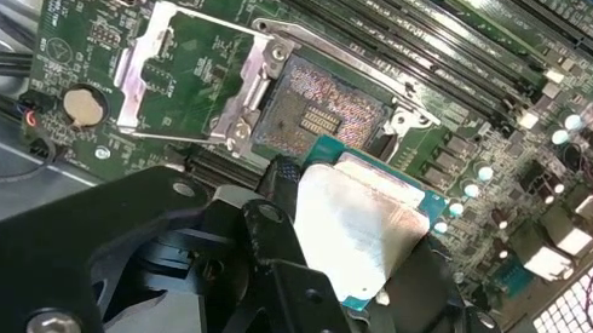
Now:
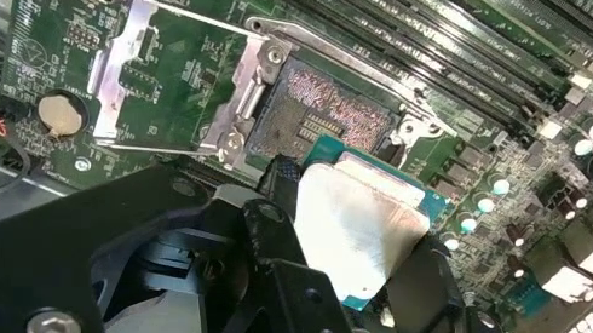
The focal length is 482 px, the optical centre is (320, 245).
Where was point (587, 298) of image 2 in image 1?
[565, 276]
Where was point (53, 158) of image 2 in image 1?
[75, 146]
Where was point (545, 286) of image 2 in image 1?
[526, 265]
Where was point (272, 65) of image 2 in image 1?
[277, 62]
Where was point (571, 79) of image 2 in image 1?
[546, 74]
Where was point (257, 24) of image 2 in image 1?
[262, 25]
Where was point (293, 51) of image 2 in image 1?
[295, 49]
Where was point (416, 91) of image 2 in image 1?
[407, 85]
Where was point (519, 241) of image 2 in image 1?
[503, 224]
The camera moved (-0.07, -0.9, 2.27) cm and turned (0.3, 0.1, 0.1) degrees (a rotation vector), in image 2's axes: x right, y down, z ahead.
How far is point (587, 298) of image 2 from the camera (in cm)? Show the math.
Same point in image 1: (565, 276)
Lens distortion: small
Without the rotation = (565, 276) rotated by (-0.3, -0.1, -0.1) degrees = (564, 278)
Shift in x = 564 − 587 = -23 px
Pixels from centre = 564 − 320 = 244 px
Depth = (focal length × move right − pixels from centre × move ahead) / shift = (482 × (-0.07) − 244 × 2.27) / (-23) = (-33.74 − 553.88) / (-23) = -587.62 / (-23) = 25.5 cm
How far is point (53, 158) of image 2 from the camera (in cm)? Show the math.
Same point in image 1: (75, 146)
Lens distortion: small
Without the rotation = (75, 146) rotated by (-0.3, -0.1, -0.1) degrees = (74, 149)
Shift in x = 74 − 53 = 21 px
Pixels from centre = 74 − 320 = -246 px
Depth = (focal length × move right − pixels from centre × move ahead) / shift = (482 × (-0.07) − (-246) × 2.27) / 21 = (-33.74 − (-558.42)) / 21 = 524.68 / 21 = 25.0 cm
